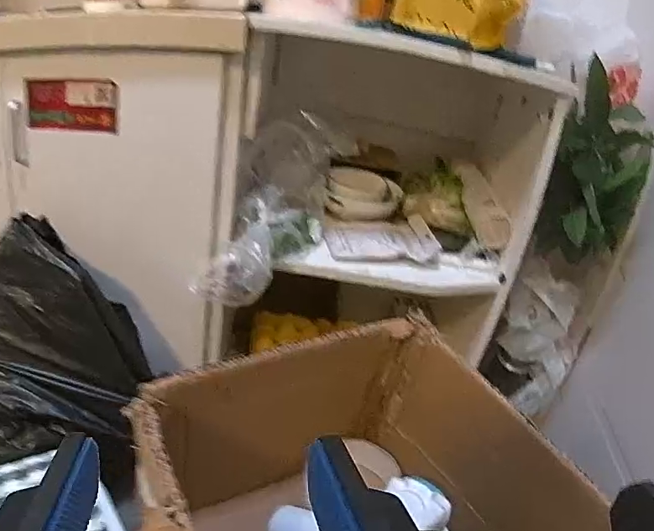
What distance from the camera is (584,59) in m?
0.835

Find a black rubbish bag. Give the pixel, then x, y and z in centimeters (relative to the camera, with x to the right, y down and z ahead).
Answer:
[37,345], at (-42.4, 11.5, 67.3)

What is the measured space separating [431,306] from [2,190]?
3.142 ft

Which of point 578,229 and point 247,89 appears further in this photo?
point 578,229

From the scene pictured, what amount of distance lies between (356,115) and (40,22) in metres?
0.662

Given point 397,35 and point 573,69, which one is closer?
point 397,35

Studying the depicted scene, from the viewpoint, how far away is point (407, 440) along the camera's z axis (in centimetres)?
41.6

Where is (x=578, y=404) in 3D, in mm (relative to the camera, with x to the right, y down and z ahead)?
(596, 293, 1064)

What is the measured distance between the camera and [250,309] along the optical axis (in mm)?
1130

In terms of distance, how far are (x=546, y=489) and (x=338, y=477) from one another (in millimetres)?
274

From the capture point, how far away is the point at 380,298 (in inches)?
48.20

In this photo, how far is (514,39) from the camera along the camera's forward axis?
0.895 meters

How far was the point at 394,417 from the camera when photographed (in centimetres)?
42.4

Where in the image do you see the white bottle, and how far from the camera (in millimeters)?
(293, 525), 336 millimeters

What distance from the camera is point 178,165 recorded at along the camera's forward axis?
0.698 m

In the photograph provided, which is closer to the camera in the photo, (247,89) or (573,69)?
(247,89)

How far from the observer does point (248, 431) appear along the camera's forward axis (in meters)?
0.346

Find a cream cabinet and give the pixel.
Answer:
[54,177]

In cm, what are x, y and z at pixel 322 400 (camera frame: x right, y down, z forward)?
(-0.1, 10.0, 37.9)

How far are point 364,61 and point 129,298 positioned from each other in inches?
26.06
